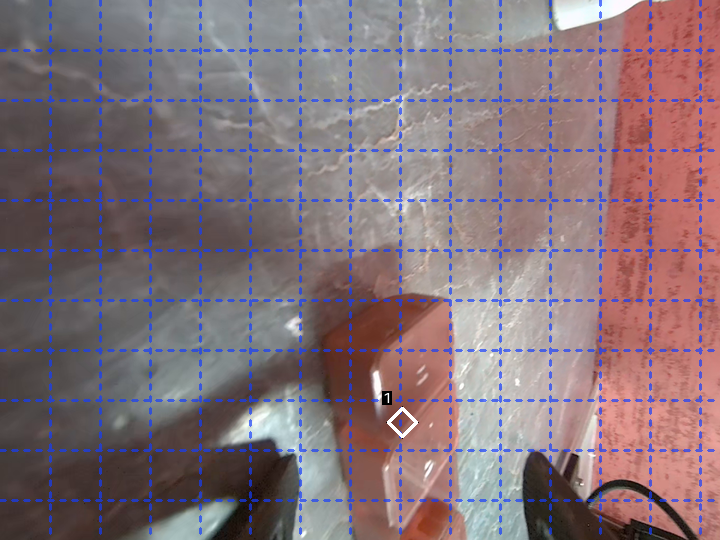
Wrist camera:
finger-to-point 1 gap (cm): 1.3
